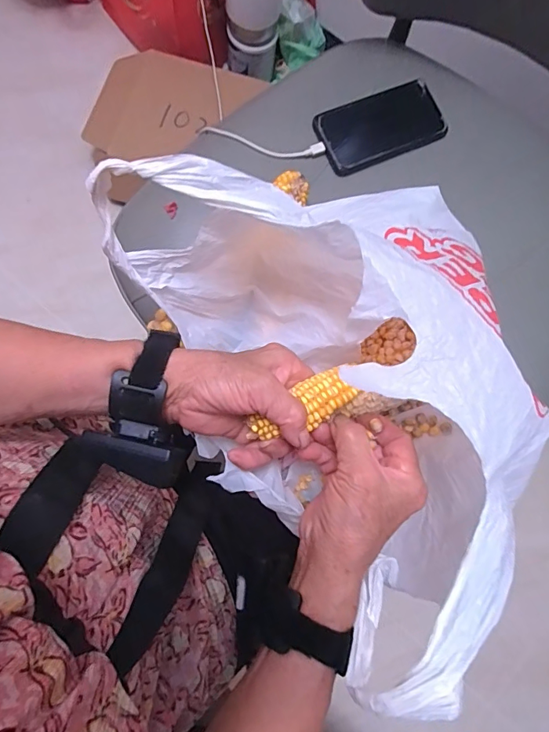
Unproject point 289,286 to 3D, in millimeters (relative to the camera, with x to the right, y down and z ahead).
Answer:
(13, -68, 383)

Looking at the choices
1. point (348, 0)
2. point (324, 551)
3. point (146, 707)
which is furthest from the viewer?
point (348, 0)

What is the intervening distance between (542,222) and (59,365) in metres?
0.488

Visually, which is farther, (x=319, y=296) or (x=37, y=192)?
(x=37, y=192)

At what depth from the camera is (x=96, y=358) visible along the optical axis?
0.910 feet

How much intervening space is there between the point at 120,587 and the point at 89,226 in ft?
2.706

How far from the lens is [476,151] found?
0.486 m

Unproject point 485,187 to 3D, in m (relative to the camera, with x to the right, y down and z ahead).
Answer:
(0.225, -0.189, 0.479)

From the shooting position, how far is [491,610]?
213 mm

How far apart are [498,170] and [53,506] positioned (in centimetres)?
53.0

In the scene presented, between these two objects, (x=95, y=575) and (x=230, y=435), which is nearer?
(x=95, y=575)

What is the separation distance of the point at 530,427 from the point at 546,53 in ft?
1.408

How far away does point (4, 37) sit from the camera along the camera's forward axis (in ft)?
3.537

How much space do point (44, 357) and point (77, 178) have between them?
31.34 inches

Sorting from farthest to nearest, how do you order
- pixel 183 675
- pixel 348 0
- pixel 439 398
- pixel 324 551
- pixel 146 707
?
1. pixel 348 0
2. pixel 183 675
3. pixel 146 707
4. pixel 324 551
5. pixel 439 398

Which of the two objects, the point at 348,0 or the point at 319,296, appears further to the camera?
the point at 348,0

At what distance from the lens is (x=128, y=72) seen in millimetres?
922

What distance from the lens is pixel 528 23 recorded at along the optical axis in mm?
453

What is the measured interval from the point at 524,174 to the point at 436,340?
367 mm

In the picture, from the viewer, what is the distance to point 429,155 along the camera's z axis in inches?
18.82

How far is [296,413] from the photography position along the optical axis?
0.926ft

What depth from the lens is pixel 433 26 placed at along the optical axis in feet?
1.610

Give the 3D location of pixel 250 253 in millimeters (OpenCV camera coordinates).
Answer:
(-21, -94, 376)
